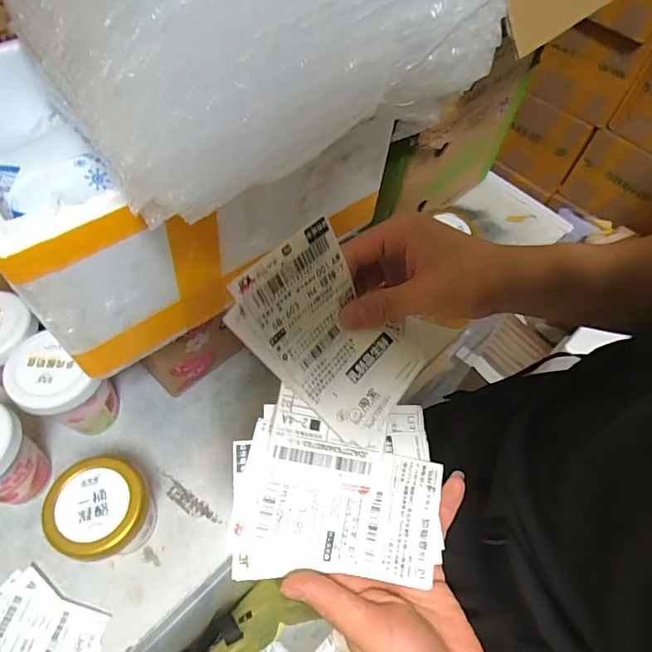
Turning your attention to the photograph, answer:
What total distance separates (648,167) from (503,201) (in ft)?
2.54

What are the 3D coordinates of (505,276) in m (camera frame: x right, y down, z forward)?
(0.115, -0.032, 0.301)

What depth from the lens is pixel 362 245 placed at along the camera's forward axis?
310 mm

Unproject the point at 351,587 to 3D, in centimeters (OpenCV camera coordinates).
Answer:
(1.5, 15.7, 28.0)

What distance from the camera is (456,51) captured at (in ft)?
1.03

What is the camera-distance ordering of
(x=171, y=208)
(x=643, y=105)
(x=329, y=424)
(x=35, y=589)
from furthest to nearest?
(x=643, y=105)
(x=35, y=589)
(x=329, y=424)
(x=171, y=208)

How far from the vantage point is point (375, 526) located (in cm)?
30.2

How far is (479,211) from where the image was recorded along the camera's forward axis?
83.4 centimetres

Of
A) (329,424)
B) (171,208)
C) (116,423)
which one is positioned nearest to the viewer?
(171,208)

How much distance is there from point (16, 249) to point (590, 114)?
1559 mm

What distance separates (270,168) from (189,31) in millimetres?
86

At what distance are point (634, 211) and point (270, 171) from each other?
4.924 feet

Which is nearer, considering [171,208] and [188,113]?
[188,113]

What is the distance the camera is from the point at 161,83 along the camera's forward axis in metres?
0.22

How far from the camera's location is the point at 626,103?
1296 millimetres

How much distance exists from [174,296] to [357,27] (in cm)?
24.6

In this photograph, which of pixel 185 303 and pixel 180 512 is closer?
pixel 185 303

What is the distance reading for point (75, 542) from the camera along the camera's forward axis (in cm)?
41.9

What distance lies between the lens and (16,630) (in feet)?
1.51

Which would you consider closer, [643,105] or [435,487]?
[435,487]

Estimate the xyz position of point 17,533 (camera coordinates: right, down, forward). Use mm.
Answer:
(-335, 225, 507)

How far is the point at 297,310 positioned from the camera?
0.29 metres

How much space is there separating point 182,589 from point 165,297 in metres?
0.32
